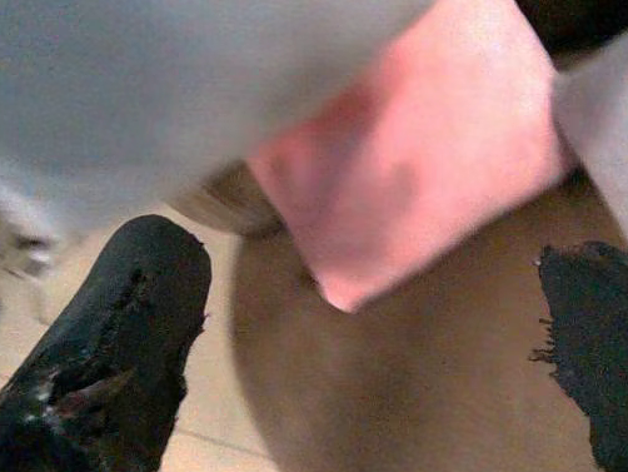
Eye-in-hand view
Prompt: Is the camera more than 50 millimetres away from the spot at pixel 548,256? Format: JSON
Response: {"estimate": true}

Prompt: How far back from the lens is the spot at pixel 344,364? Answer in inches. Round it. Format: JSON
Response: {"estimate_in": 18}

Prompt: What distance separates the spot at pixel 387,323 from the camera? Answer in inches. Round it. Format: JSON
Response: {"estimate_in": 17}

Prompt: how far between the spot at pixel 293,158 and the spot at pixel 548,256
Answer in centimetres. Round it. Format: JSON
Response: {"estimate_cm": 30}

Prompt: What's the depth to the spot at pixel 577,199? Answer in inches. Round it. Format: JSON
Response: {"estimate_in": 15}

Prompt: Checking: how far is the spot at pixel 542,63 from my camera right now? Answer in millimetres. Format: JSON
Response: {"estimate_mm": 394}

